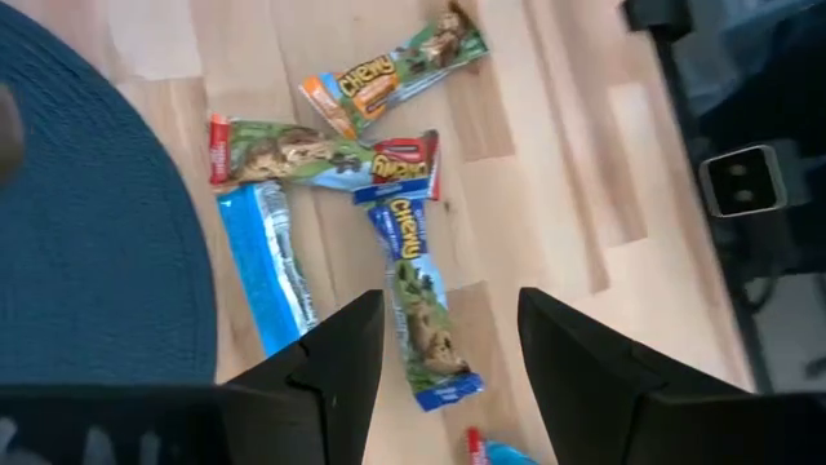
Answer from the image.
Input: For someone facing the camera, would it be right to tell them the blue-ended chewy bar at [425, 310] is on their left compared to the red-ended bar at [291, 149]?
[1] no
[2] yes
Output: 2
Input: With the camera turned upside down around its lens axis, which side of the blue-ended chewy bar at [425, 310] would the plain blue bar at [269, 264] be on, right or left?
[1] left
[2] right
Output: 2
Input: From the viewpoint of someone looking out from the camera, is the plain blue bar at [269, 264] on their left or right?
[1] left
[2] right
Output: 1
